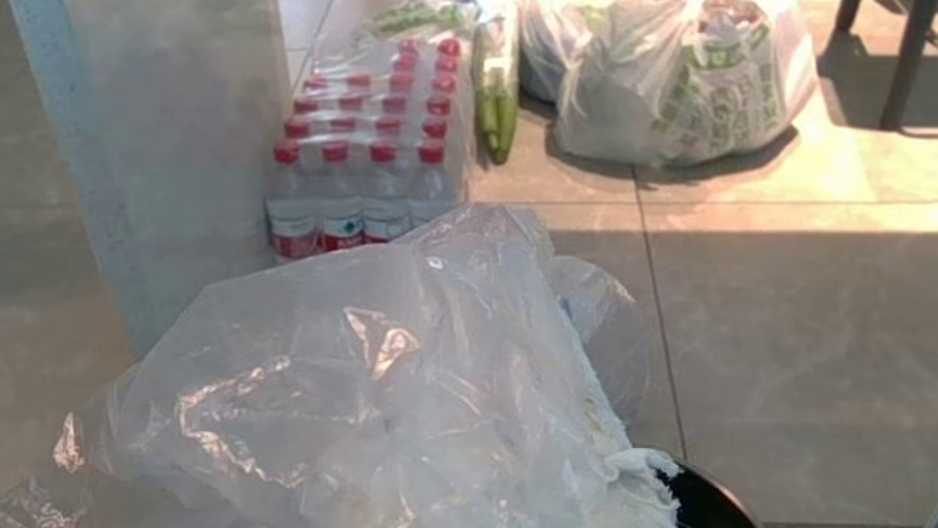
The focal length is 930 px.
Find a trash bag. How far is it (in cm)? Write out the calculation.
Location: (687, 89)
Edge pixels: (569, 73), (814, 73)
Size in the image = 814 - 569 = 245 px
Real size ≈ 37.8 cm
Depth = focal length × real size / size in the image = 930 × 37.8 / 245 = 143.5 cm
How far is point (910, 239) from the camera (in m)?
1.300
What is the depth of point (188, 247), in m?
0.926
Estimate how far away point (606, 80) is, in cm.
141.9
